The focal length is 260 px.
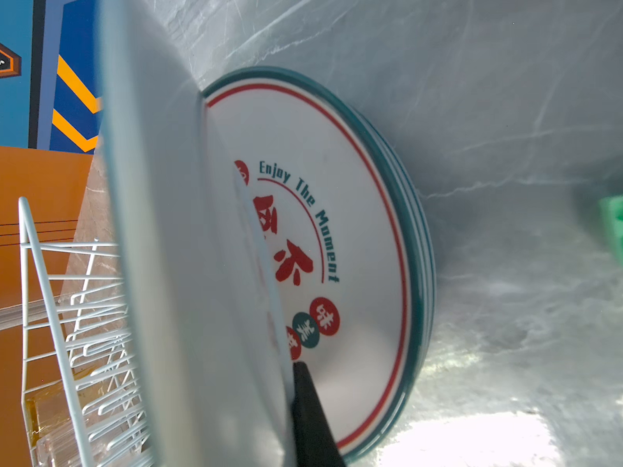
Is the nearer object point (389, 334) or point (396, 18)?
point (389, 334)

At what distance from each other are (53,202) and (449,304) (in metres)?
0.68

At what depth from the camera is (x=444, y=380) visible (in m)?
0.13

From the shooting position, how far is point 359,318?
12.1 centimetres

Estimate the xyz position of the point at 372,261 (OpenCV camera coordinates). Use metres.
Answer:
(0.024, 0.010, 0.110)

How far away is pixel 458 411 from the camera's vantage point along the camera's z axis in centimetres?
13.2

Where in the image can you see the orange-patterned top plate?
[167, 242]

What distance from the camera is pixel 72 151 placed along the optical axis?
0.41 m

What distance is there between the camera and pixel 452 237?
12.5 centimetres

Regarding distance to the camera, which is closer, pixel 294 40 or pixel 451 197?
pixel 451 197

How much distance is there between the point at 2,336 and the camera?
64.2 cm

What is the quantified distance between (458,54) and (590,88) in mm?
44

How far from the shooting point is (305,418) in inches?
2.72

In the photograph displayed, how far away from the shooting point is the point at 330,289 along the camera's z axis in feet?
0.44

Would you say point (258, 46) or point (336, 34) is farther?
point (258, 46)

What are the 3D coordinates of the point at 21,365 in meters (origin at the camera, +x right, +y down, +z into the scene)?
(-0.803, 0.345, 0.644)

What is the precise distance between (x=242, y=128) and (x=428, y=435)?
0.585ft

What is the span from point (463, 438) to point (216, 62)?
0.27 metres
